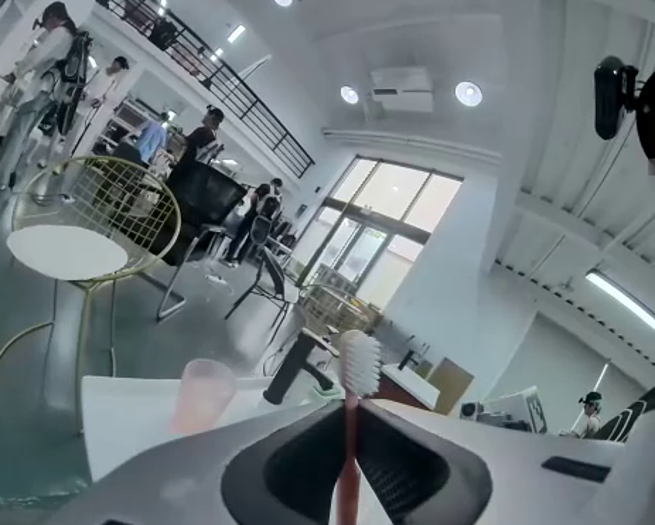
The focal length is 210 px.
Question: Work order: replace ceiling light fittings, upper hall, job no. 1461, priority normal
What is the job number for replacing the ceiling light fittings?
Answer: The job number is 1461.

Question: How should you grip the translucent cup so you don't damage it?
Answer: Gently, by its sides, without squeezing.

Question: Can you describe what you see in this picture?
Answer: A tilted, wide-angle view shows a gripper with a brush upright between its fingers, in a bright, high-ceilinged room with chairs, large windows and several people in the background.

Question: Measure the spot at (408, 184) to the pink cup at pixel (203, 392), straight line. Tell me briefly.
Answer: It's about 5.52 m.

